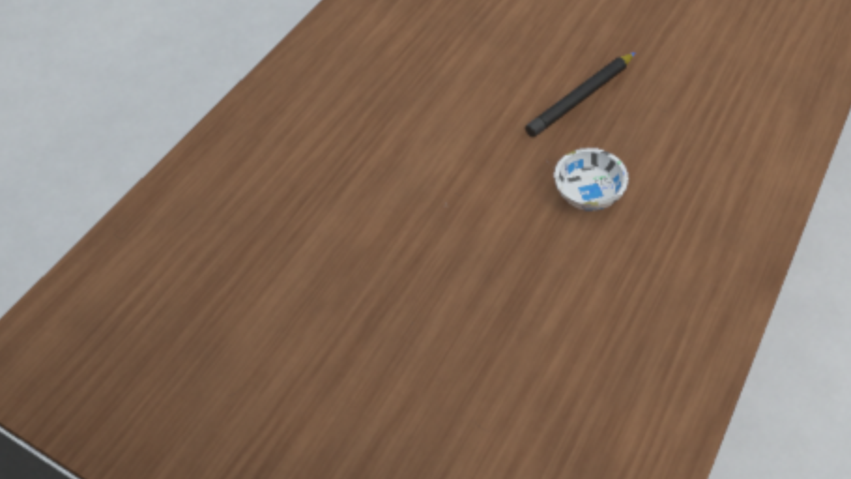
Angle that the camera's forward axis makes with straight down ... 35 deg
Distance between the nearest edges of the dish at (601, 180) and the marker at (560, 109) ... 4 cm
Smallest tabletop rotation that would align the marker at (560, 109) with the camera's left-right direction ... 41 deg
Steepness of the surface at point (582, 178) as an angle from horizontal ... 2 deg
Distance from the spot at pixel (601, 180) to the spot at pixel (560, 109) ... 8 cm
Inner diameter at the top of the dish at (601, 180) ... 6 cm
